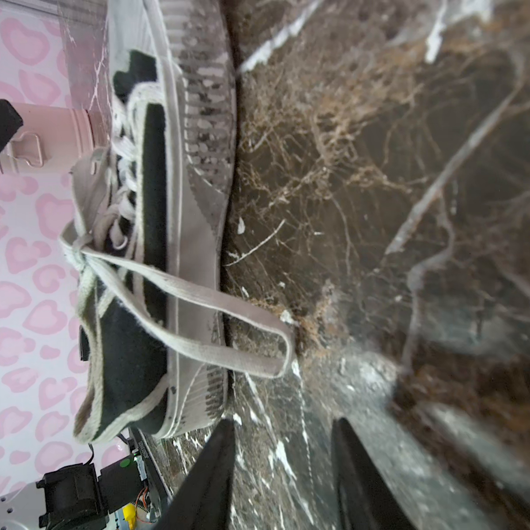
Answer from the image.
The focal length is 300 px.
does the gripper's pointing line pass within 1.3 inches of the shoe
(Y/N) N.
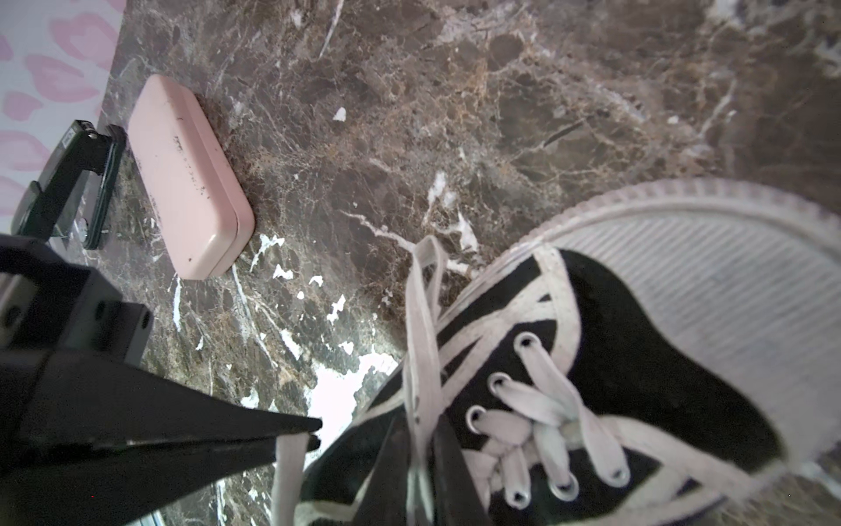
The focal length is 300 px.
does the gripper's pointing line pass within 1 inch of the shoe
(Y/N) N.
